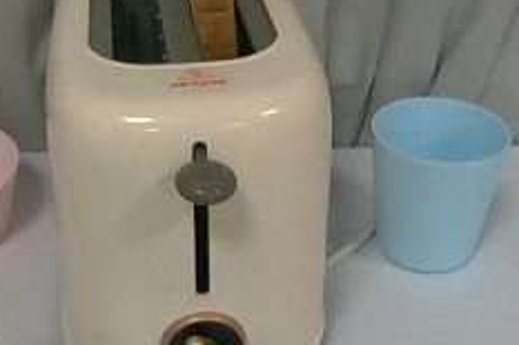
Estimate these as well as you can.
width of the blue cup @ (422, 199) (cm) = 6.5
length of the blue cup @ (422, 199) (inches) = 4.0
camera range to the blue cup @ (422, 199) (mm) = 485
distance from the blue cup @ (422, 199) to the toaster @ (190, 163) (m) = 0.185
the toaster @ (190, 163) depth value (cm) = 35.7
